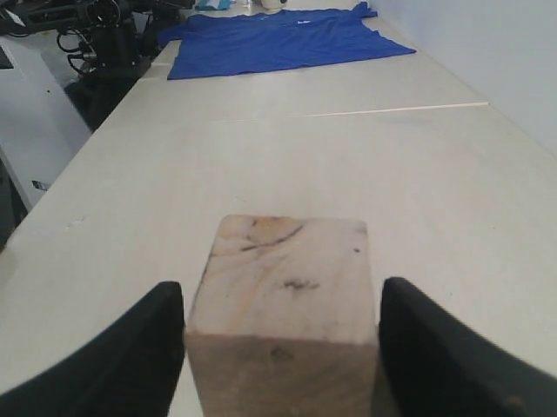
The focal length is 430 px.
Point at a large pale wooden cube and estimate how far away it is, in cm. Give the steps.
Position in the image: (281, 336)
Edges: (190, 316), (373, 316)
Size in the image = 373 - 190 = 183 px
True size ≈ 3.8 cm
Depth = focal length · true size / size in the image = 430 · 3.8 / 183 = 8.9 cm
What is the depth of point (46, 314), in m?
0.40
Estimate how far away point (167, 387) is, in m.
0.10
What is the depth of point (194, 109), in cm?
82.7
